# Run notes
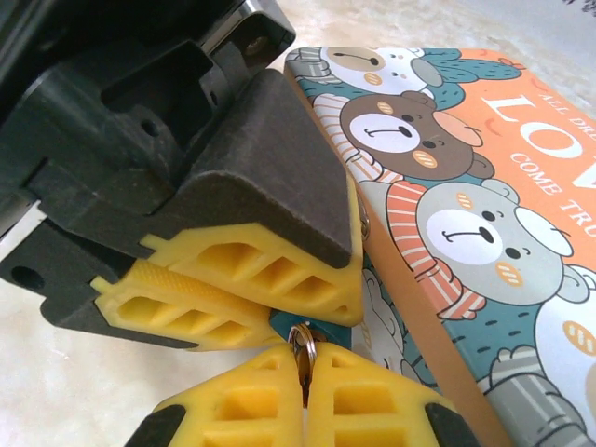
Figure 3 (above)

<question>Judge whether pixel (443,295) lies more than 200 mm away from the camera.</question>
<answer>nope</answer>
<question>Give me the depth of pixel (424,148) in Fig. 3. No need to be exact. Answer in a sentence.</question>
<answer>The distance from the camera to pixel (424,148) in Fig. 3 is 127 mm.</answer>
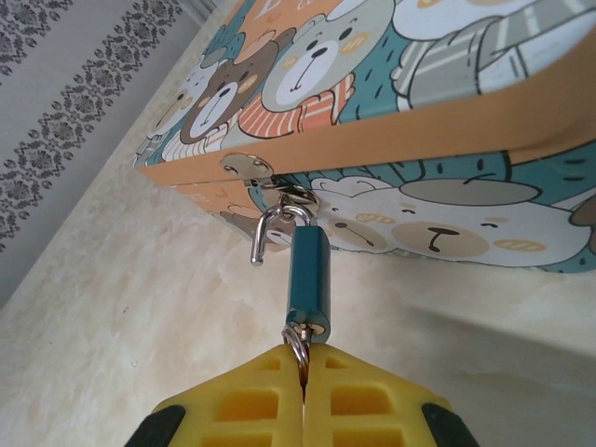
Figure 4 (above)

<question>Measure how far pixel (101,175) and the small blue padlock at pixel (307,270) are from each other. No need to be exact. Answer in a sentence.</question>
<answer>The distance separating pixel (101,175) and the small blue padlock at pixel (307,270) is roughly 562 mm.</answer>
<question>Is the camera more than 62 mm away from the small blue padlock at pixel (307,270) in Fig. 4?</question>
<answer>yep</answer>
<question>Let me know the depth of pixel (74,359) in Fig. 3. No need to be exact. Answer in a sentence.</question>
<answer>The z-distance from the camera to pixel (74,359) in Fig. 3 is 133 mm.</answer>
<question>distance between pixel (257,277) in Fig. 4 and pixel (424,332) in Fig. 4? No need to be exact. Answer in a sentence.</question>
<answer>The distance separating pixel (257,277) in Fig. 4 and pixel (424,332) in Fig. 4 is roughly 92 mm.</answer>
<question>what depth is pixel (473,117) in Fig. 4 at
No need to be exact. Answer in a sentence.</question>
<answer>The image puts pixel (473,117) in Fig. 4 at a depth of 61 mm.</answer>
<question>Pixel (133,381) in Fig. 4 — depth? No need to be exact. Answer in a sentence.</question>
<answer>The distance from the camera to pixel (133,381) in Fig. 4 is 208 mm.</answer>
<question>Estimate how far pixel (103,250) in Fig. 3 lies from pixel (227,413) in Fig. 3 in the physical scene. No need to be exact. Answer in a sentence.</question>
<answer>The real-world distance between pixel (227,413) in Fig. 3 and pixel (103,250) in Fig. 3 is approximately 39 mm.</answer>
